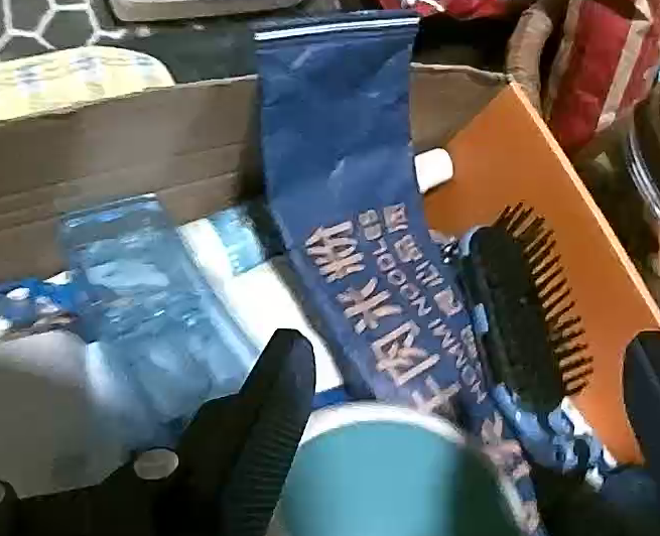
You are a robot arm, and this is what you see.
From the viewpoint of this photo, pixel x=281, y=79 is 176 millimetres away.
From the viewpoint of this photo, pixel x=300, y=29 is 173 millimetres away.
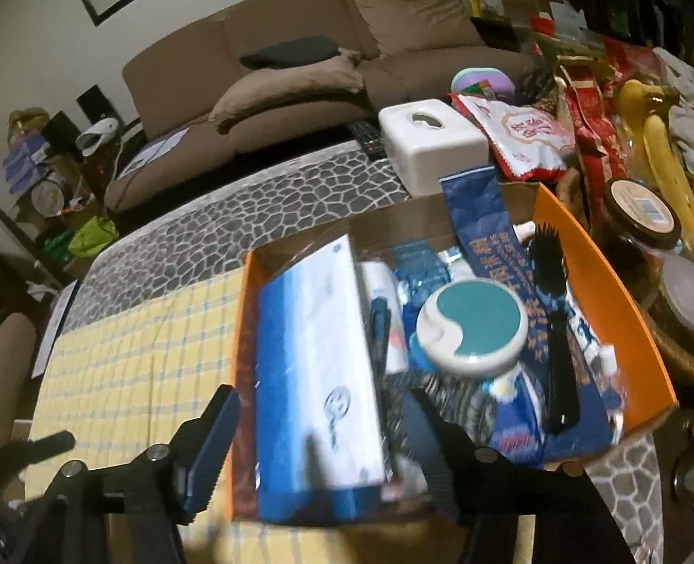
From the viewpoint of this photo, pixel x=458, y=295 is 219 millimetres away.
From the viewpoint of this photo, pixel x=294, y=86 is 857 millimetres away.
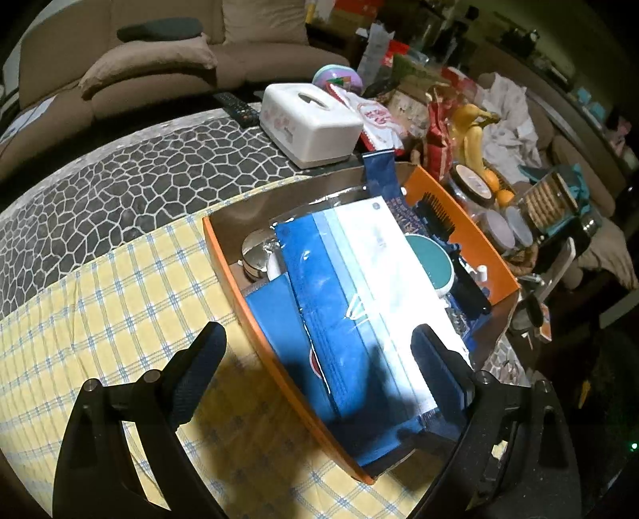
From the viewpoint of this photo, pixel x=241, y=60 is 756 millimetres away.
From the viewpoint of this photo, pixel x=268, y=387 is 210 millimetres away.
